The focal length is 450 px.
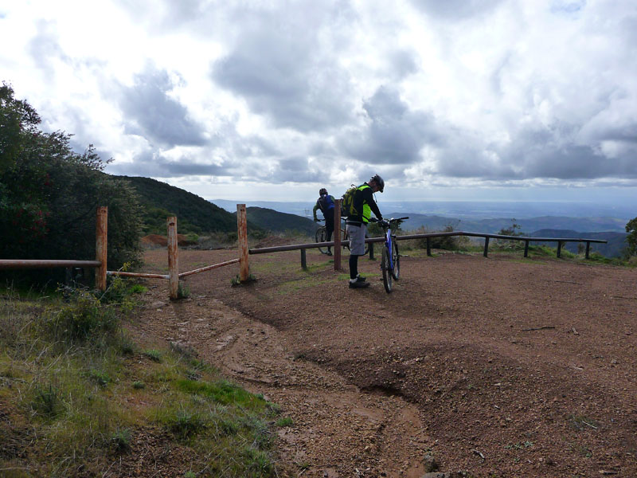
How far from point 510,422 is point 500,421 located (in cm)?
8

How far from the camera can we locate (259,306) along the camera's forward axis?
25.2 ft

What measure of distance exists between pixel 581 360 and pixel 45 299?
279 inches

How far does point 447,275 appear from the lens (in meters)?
9.77

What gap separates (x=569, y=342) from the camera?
18.5 feet

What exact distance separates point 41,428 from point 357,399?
2759 millimetres

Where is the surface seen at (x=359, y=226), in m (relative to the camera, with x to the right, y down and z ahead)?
(0.73, -0.22, 8.05)

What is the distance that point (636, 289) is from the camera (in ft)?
29.8

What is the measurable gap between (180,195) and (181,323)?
150 feet

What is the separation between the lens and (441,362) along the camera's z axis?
488cm

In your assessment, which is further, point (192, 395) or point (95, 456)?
point (192, 395)

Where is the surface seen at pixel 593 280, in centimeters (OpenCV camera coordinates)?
(603, 92, 995)

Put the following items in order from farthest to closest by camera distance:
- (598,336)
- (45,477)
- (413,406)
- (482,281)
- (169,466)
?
(482,281)
(598,336)
(413,406)
(169,466)
(45,477)

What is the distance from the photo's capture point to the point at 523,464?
3.41 meters

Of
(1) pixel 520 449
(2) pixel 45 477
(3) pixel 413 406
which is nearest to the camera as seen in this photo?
(2) pixel 45 477

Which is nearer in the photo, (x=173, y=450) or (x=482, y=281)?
(x=173, y=450)

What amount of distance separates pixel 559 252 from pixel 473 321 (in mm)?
9615

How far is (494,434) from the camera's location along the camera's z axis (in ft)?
12.4

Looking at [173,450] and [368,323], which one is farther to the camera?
[368,323]

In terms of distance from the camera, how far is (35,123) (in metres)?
9.80

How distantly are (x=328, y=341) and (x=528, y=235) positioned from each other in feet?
50.1

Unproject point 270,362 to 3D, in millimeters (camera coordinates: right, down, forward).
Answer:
(-577, 1474, 5438)

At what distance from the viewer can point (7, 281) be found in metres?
7.44
